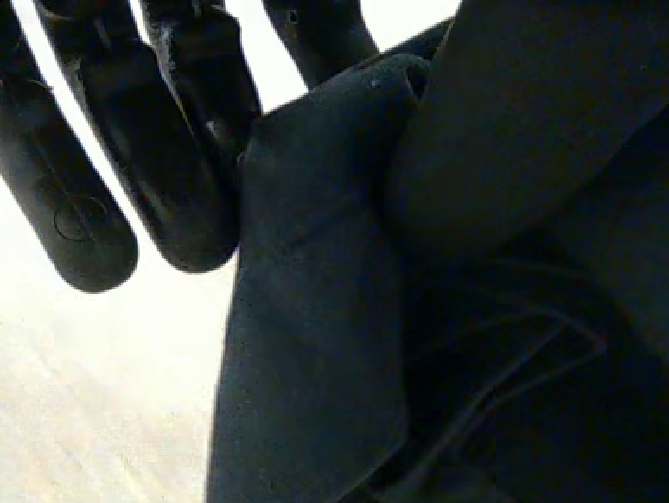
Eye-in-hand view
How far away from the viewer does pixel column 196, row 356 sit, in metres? Looks like 0.576 m.
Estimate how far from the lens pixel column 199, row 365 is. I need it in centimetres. Depth: 57.3 cm.
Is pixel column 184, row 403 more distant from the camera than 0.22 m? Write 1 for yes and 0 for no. 1
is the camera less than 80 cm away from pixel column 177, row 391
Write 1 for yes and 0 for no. 1
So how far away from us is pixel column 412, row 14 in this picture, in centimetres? I'd say 73.1 cm.
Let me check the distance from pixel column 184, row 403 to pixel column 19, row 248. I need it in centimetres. Close to 22.4 cm.
